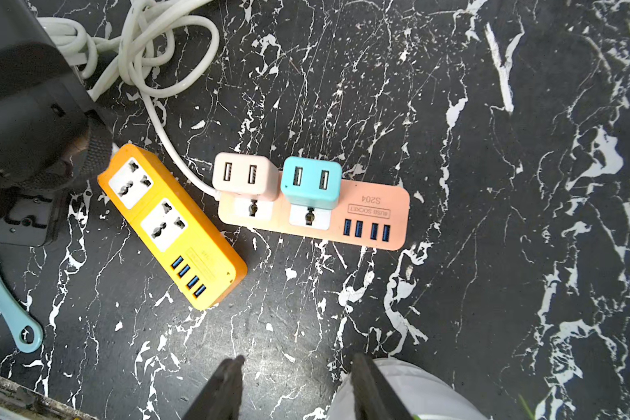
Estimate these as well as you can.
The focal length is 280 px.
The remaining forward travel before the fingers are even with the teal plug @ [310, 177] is 11.4 centimeters.
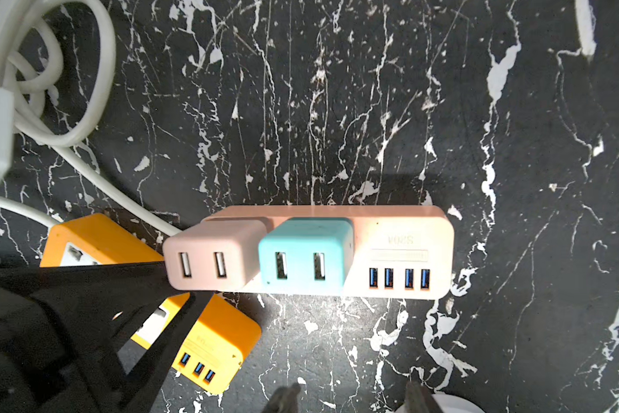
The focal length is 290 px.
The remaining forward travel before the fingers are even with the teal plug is 6.2 centimeters.
